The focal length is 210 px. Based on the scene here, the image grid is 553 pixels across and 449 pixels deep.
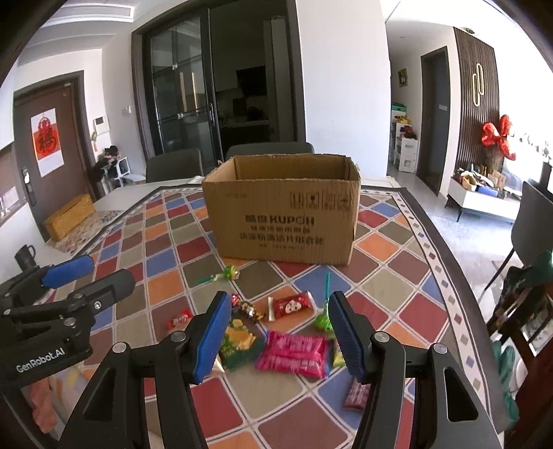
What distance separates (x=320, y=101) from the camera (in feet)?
3.882

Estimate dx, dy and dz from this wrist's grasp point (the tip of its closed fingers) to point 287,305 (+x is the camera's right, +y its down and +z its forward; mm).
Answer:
(9, 50, 136)

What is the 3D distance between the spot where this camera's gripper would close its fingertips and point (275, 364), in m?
0.123

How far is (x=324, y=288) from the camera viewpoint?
30.8cm

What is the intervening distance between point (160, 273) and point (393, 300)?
0.404m

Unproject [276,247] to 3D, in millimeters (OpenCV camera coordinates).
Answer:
(-5, 16, 342)

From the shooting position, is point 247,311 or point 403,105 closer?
point 247,311

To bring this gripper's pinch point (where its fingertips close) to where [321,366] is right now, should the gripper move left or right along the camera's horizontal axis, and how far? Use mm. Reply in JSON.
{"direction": "right", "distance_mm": 45}

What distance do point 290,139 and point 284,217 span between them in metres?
1.433

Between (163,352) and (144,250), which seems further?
(144,250)

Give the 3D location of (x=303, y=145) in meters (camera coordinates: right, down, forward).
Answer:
(0.093, -0.360, 0.770)

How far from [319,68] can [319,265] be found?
1.361 metres

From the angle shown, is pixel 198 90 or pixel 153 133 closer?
pixel 198 90

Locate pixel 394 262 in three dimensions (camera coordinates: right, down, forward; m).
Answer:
(0.202, 0.043, 0.336)

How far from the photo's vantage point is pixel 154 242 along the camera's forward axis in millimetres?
447

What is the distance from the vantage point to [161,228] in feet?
1.648

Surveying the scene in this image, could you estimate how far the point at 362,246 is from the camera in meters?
0.383

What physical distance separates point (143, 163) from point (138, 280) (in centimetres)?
197.0

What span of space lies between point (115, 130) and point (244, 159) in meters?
2.243

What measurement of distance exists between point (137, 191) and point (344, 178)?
2.983ft

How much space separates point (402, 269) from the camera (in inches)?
12.62

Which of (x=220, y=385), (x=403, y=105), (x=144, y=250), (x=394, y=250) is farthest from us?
(x=403, y=105)

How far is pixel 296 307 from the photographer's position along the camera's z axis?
10.51 inches

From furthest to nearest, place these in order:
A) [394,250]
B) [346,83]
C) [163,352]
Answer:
[346,83] → [394,250] → [163,352]

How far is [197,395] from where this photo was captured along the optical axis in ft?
0.586

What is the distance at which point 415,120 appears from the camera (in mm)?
2622

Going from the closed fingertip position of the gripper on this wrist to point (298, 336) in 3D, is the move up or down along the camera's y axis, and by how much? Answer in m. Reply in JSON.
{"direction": "down", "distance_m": 0.079}
